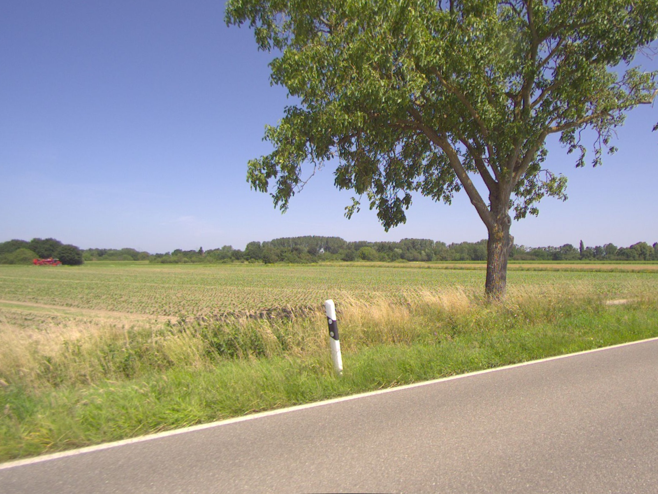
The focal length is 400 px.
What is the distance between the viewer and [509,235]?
37.4ft

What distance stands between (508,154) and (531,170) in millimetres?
5328

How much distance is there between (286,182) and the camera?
9216 mm

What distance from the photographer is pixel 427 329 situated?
8.04 m

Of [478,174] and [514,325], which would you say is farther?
[478,174]

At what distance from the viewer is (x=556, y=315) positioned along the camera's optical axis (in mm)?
9433

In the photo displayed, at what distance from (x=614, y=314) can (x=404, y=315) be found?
5764mm

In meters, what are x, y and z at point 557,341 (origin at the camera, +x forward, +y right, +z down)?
(6.87, 4.02, 1.59)

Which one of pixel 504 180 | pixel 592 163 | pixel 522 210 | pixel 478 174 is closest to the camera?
pixel 504 180

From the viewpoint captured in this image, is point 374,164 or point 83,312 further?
point 83,312

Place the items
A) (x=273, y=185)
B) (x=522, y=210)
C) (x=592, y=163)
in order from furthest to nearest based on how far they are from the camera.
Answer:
(x=522, y=210)
(x=592, y=163)
(x=273, y=185)

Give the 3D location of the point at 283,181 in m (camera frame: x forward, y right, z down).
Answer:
(9.82, -1.08, -1.50)

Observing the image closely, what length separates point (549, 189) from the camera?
15.1m

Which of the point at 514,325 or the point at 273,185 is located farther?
the point at 273,185

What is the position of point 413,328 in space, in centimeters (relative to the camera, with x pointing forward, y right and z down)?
(742, 156, 145)

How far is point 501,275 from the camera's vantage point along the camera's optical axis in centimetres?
1132

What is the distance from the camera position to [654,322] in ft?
28.5

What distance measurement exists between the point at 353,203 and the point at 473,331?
3807 millimetres

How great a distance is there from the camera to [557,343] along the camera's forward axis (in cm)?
685

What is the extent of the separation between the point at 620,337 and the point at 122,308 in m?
19.6

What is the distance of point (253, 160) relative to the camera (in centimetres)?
890

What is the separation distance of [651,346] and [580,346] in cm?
120

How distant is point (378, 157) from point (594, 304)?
7436mm
